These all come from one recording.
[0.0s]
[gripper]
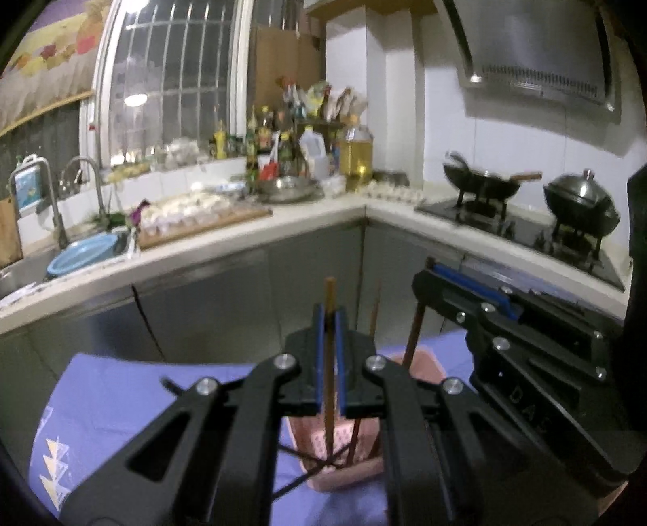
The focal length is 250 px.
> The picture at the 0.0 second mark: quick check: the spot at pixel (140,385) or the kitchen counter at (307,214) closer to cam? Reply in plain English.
The spot at pixel (140,385).
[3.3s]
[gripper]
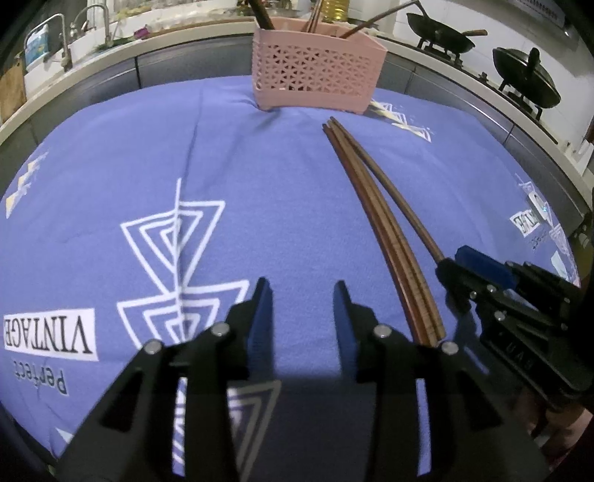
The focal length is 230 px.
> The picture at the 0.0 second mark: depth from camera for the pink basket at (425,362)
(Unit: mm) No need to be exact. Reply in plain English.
Somewhere near 247 millimeters.
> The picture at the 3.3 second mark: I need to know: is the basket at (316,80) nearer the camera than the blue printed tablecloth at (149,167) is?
no
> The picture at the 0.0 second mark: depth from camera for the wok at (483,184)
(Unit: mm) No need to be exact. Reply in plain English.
Depth: 644 millimeters.
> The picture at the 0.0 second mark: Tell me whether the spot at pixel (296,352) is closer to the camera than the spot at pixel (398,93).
yes
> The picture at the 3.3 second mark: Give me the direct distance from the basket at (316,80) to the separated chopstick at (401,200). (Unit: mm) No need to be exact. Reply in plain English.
My estimate is 177 millimeters.
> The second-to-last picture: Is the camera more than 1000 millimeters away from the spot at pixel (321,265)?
no
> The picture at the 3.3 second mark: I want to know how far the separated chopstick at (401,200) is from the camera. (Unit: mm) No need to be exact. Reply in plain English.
The depth is 185 millimeters.
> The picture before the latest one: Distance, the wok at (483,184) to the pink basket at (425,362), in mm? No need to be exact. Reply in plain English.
Somewhere around 643 millimeters.
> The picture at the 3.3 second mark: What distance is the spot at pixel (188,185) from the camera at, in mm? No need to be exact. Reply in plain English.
That's 164 millimeters.
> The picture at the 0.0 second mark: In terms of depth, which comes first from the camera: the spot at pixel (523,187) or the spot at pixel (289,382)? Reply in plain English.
Pretty sure it's the spot at pixel (289,382).
